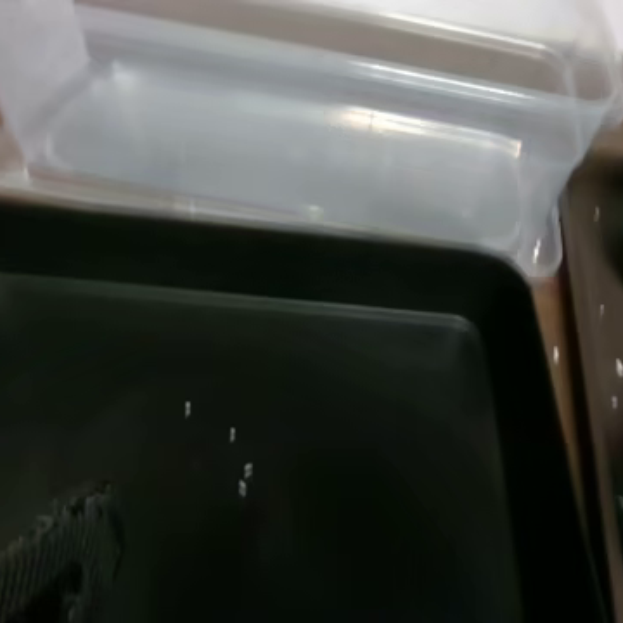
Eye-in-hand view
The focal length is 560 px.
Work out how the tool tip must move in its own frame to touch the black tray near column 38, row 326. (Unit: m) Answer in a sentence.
The TCP reaches the black tray near column 38, row 326 after a tool-frame translation of 0.151 m left, 0.042 m down and 0.147 m forward.
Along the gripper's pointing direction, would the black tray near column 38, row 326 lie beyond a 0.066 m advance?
yes
